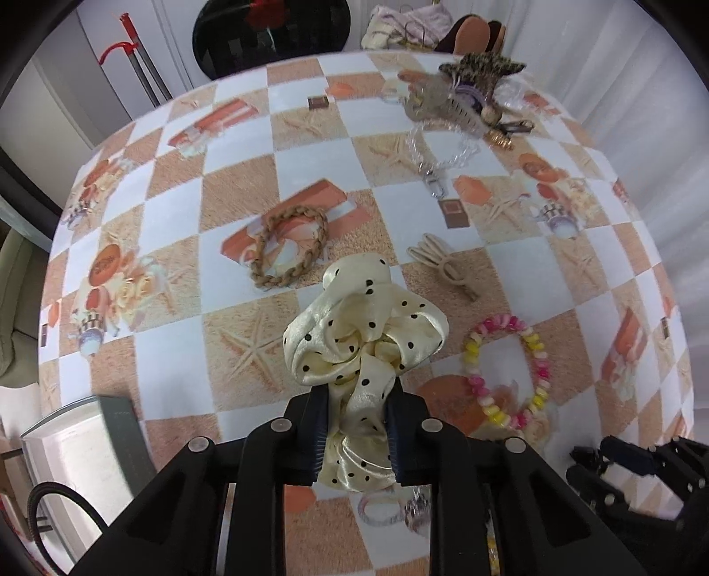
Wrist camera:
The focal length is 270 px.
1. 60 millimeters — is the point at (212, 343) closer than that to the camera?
nope
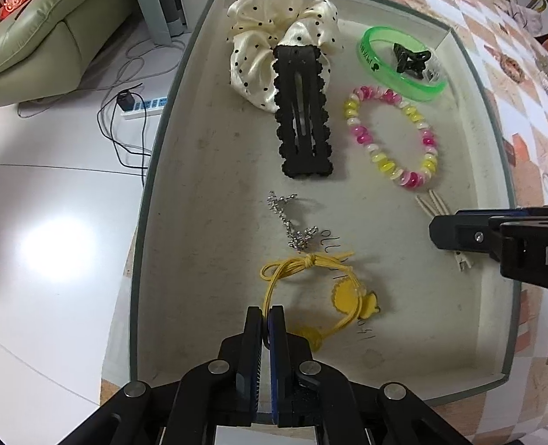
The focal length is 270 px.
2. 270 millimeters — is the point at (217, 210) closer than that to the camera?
yep
